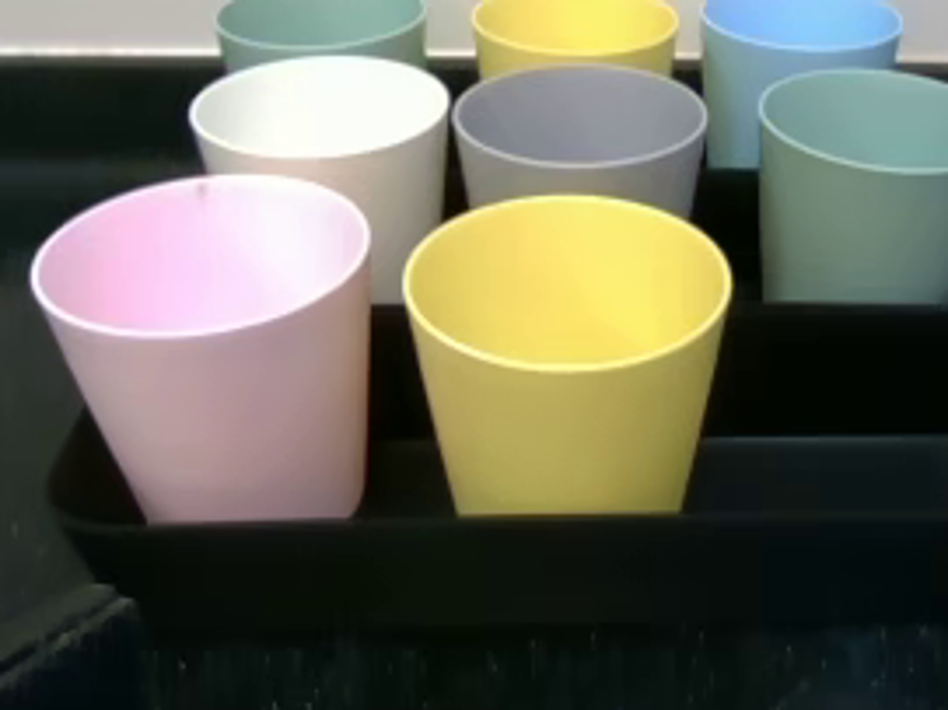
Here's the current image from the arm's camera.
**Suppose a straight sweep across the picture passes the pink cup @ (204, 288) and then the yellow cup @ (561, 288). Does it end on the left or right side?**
Right

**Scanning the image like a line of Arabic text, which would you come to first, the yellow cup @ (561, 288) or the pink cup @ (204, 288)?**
The yellow cup

